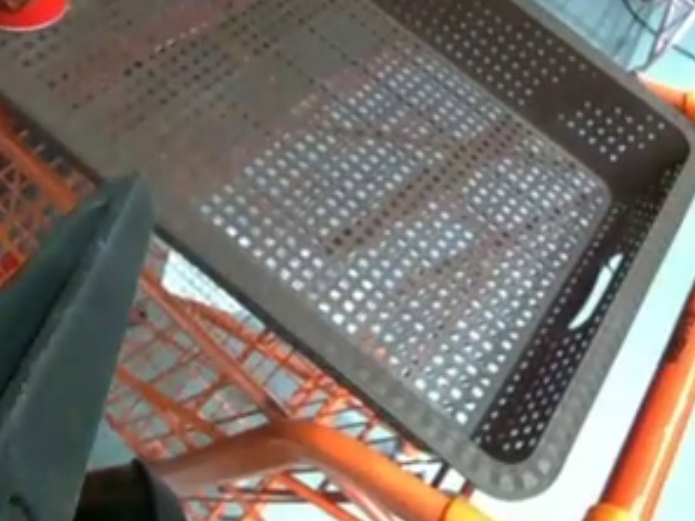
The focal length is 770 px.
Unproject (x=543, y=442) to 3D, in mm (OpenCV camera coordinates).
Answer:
(102, 96, 406)

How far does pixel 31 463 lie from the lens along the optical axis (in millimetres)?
83

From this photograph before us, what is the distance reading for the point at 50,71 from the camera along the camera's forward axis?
0.52m

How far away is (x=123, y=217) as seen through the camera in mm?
112

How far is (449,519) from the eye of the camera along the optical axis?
1.176ft

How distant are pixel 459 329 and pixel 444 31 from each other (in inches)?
10.54

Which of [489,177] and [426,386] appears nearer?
[426,386]

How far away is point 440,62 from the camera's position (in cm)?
64.6

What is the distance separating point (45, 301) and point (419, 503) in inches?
11.96

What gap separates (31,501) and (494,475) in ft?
1.10

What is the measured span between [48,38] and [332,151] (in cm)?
20.7

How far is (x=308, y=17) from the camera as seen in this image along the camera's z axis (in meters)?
0.62

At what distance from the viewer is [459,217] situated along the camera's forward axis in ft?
1.88

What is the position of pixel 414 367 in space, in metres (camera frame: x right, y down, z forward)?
(0.042, 0.068, 0.496)

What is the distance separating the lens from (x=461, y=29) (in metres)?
0.63

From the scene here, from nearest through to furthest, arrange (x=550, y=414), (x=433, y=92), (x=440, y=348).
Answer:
(x=550, y=414)
(x=440, y=348)
(x=433, y=92)

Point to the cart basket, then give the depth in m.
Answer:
(355, 153), 0.570 m

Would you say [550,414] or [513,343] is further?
[513,343]
